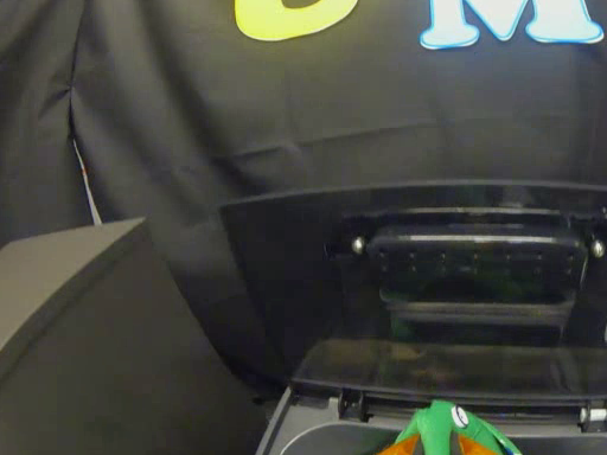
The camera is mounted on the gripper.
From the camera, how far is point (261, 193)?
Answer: Approximately 90.9 centimeters.
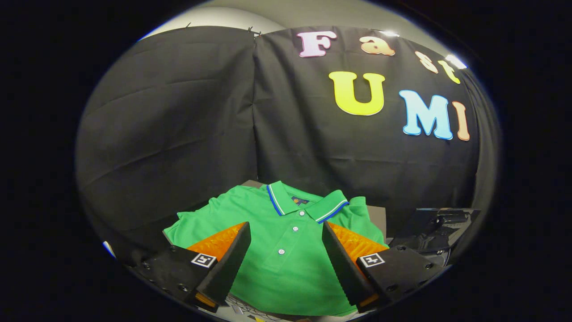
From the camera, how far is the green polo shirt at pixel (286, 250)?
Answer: Approximately 17.7 centimeters.
